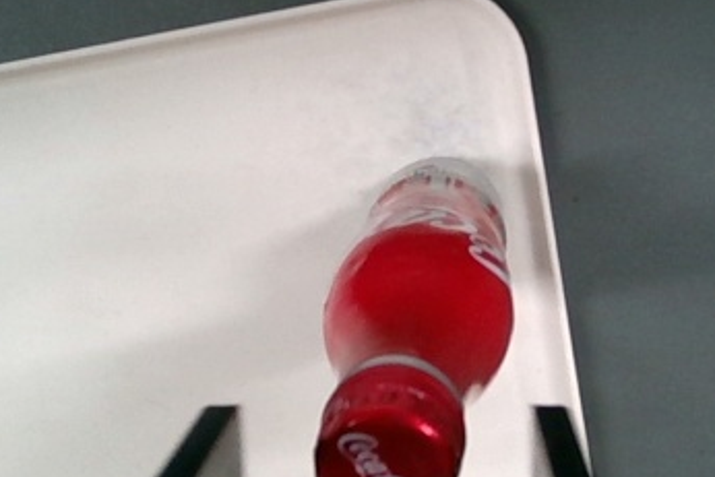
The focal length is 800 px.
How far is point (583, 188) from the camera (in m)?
0.316
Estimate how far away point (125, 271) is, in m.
0.328
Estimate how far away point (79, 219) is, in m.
0.325
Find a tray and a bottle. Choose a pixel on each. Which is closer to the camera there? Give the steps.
Tray: at (32, 261), depth ≈ 32.9 cm
Bottle: at (418, 312), depth ≈ 18.6 cm
Comparison: 18.6 < 32.9
Answer: bottle
